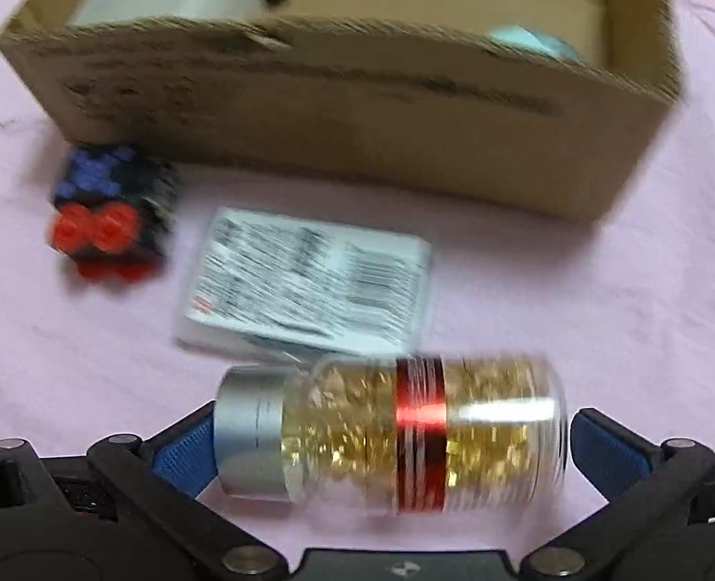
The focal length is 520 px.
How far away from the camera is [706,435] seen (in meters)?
0.15

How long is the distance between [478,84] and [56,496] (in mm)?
139

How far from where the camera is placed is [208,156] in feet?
0.68

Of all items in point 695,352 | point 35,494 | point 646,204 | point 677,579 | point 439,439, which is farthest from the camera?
point 646,204

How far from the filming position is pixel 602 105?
126 mm

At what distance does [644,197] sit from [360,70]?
130mm

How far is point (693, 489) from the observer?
2.68 inches

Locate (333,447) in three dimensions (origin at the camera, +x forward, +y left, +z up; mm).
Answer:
(112, 6, -35)

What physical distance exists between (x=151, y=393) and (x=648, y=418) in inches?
6.97

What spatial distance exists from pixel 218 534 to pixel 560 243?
0.16 m

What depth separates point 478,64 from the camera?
0.420 ft

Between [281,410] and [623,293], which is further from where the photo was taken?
[623,293]

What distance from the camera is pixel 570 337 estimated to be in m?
0.17

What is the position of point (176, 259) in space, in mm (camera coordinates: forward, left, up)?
(195, 71, 12)

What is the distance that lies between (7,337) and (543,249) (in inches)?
8.87

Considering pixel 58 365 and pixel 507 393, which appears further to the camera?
pixel 58 365

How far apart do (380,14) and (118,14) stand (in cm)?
11.8

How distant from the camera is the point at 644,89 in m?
0.12

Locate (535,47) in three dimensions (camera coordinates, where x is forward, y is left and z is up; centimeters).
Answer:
(17.5, -6.6, 9.3)

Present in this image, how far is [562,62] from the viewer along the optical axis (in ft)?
0.39

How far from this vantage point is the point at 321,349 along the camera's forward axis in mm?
169

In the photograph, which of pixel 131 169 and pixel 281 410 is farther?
pixel 131 169

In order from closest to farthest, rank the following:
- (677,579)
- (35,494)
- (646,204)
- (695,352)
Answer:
(677,579) < (35,494) < (695,352) < (646,204)
